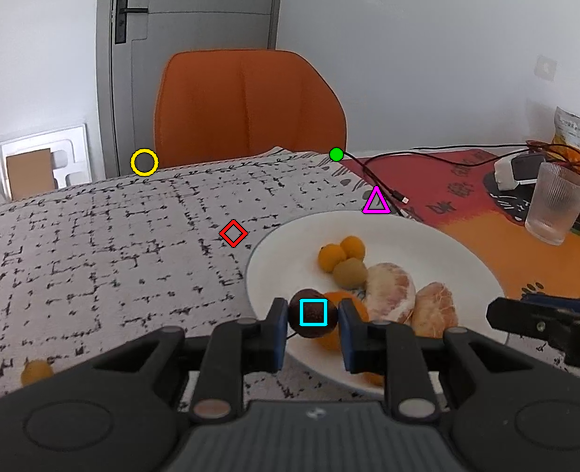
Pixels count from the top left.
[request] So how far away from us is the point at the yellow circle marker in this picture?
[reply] 158.8 cm
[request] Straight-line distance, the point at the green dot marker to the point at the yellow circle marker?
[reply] 128.9 cm
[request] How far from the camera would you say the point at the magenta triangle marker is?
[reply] 42.9 cm
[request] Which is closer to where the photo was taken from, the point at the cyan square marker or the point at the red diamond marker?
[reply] the point at the cyan square marker
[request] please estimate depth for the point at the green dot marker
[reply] 59.8 cm
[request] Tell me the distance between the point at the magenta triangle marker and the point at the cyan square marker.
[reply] 31.8 cm
